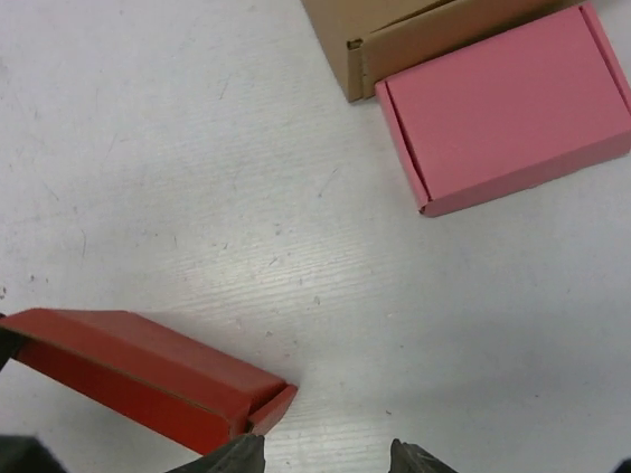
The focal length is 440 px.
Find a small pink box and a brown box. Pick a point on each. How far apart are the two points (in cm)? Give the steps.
Small pink box: pixel (520, 109), depth ≈ 23.4 cm
Brown box: pixel (374, 38), depth ≈ 21.7 cm
Offset in the image plane ≈ 8.5 cm
Depth offset = 23.4 - 21.7 = 1.7 cm
Total distance = √(offset in the image plane² + depth offset²) = √(8.5² + 1.7²) = 8.7 cm
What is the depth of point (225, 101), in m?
0.285
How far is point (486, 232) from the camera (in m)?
0.258
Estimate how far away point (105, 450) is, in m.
0.279
